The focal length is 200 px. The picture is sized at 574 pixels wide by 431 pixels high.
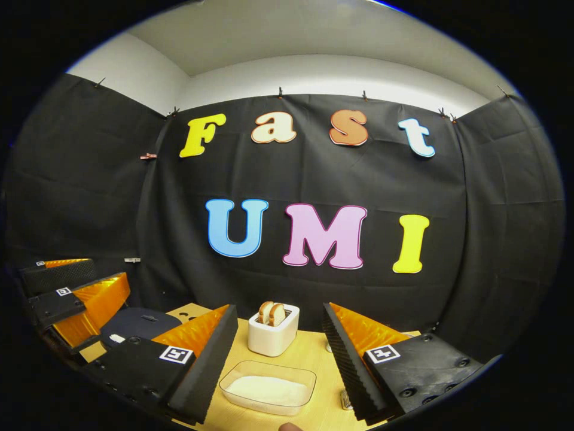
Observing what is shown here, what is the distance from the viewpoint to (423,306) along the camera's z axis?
704mm

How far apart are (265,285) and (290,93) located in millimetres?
1334

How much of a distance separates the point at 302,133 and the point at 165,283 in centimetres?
117.7

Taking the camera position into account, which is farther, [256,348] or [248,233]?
[248,233]

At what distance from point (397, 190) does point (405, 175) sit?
0.360 feet

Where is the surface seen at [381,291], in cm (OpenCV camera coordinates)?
(44.9, 40.4, 76.4)

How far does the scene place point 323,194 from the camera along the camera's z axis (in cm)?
87.6

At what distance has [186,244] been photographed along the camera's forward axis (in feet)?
2.844

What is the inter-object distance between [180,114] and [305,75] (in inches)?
37.95

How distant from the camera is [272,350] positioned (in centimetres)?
48.7

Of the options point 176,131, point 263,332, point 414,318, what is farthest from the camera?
point 176,131

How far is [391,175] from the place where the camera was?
2.761 ft

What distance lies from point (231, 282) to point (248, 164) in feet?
2.243

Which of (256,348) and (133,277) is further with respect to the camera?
(133,277)

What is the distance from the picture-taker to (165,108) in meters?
0.972

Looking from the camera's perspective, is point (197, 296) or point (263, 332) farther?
point (197, 296)

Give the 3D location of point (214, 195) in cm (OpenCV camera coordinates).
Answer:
(-36.9, -11.8, 92.6)

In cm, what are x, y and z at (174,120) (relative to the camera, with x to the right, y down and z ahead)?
(-77.1, -75.9, 100.5)

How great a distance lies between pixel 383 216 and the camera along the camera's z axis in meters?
0.817

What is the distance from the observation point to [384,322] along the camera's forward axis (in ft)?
2.404

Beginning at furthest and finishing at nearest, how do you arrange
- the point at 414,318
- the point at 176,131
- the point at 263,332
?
the point at 176,131 > the point at 414,318 > the point at 263,332

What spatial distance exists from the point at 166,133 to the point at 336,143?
3.440 feet

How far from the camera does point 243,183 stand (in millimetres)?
936
